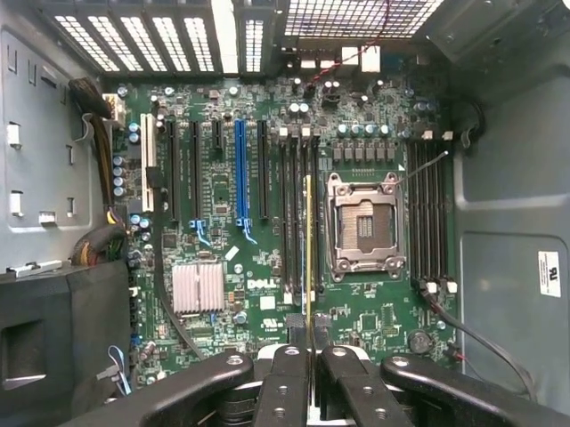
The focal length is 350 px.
Between the spot at pixel (x=234, y=403) and the spot at pixel (x=60, y=334), the one lying at greater depth is the spot at pixel (x=60, y=334).
The distance from the camera to the spot at pixel (x=192, y=262) comes out to 0.320 meters.
Given the spot at pixel (x=105, y=226) and the spot at pixel (x=242, y=199), the farther one from the lens is the spot at pixel (x=242, y=199).
In camera coordinates, the spot at pixel (x=168, y=159) has a depth of 0.313 meters.
